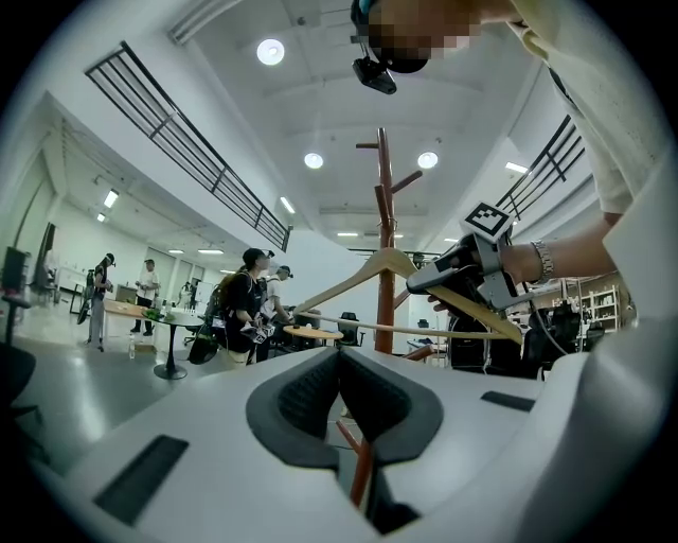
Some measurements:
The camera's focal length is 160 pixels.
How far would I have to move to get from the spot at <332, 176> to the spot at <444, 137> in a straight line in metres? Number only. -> 3.7
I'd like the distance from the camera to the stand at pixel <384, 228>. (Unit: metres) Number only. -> 0.4
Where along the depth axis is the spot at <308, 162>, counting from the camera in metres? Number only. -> 4.5
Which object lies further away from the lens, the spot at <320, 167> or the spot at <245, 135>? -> spot at <320, 167>
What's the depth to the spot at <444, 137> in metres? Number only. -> 3.2
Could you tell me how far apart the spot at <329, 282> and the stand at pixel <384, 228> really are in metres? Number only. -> 5.0
